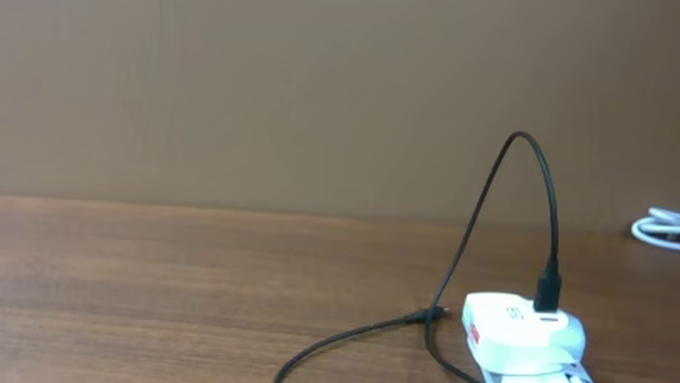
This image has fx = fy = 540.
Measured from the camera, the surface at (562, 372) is 34.7 centimetres away.
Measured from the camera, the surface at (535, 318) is 35.1 centimetres away.
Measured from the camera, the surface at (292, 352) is 39.5 centimetres away.
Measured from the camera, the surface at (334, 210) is 63.4 centimetres away.
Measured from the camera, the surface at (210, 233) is 56.9 centimetres away.
